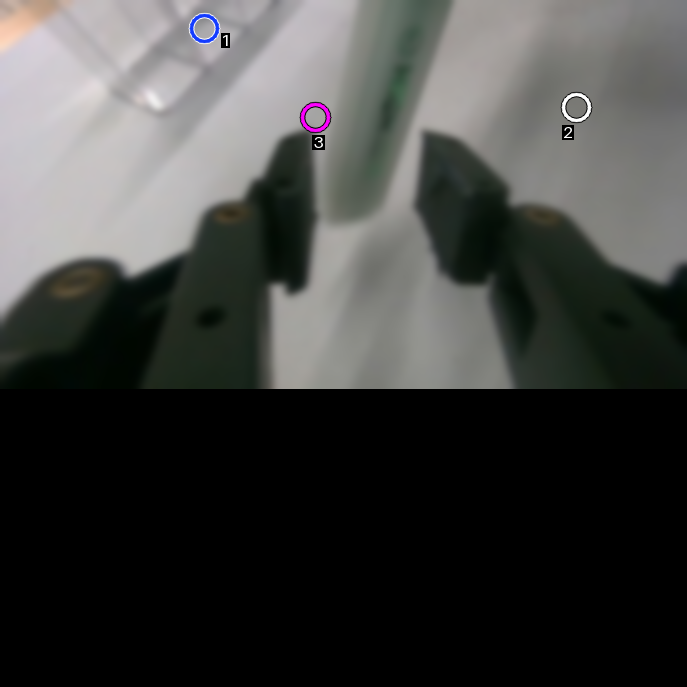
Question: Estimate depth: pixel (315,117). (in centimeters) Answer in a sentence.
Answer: Pixel (315,117) appears at a camera distance of 19.2 cm.

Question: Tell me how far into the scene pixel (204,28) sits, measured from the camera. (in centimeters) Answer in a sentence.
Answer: The z-distance from the camera to pixel (204,28) is 24.5 cm.

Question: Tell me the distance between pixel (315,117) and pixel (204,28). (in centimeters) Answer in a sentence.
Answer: The vector from pixel (315,117) to pixel (204,28) has a length of 12.2 cm.

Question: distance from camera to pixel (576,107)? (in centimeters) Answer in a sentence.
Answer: In camera coordinates, pixel (576,107) has a depth of 17.1 cm.

